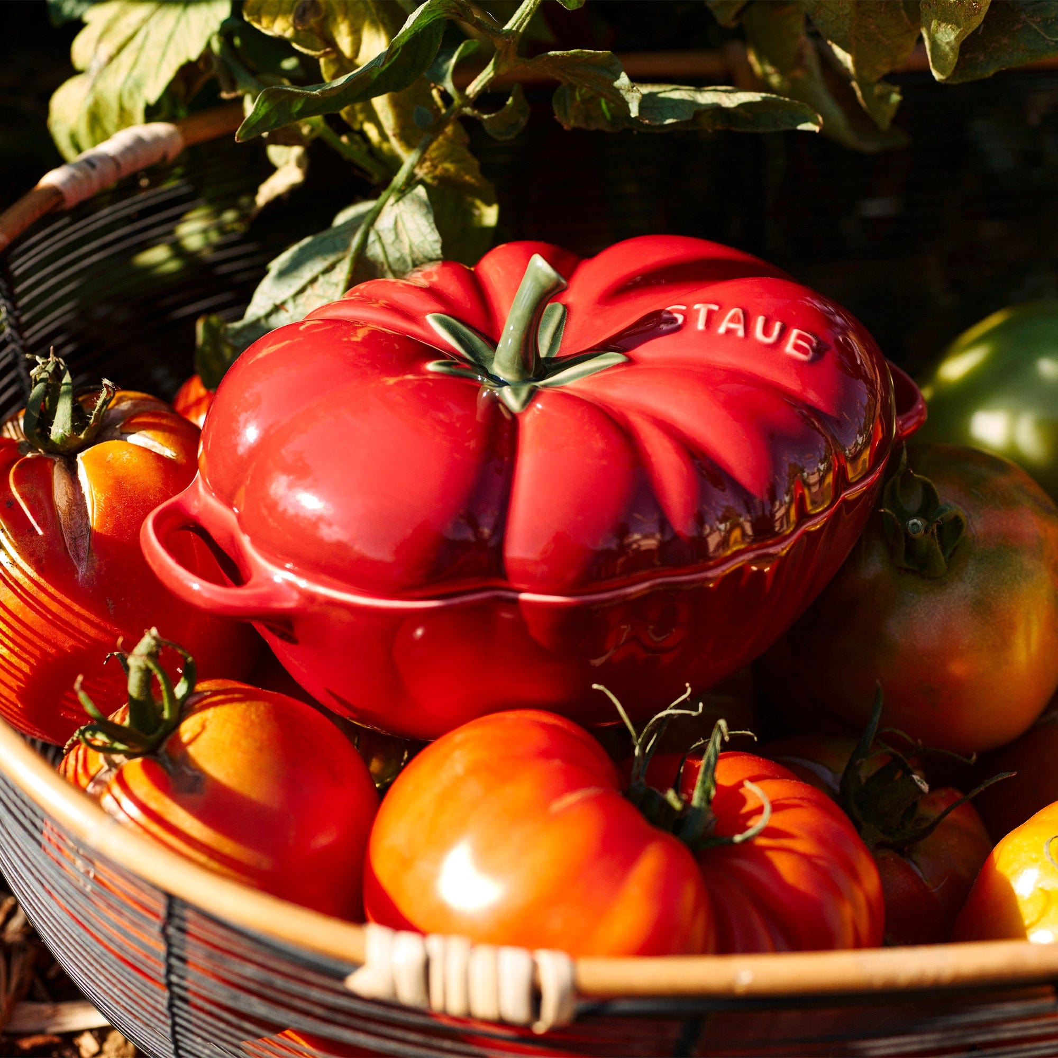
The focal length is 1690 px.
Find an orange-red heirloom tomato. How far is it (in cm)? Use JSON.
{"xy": [529, 848], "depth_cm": 30.5}
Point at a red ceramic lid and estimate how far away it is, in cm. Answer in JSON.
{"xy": [545, 421], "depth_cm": 33.9}
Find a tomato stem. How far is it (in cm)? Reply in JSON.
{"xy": [892, 791], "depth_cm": 37.4}
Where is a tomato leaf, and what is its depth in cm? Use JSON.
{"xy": [659, 103], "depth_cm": 42.4}
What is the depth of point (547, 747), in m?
0.32
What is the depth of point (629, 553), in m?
0.33
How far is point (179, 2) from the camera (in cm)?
48.4
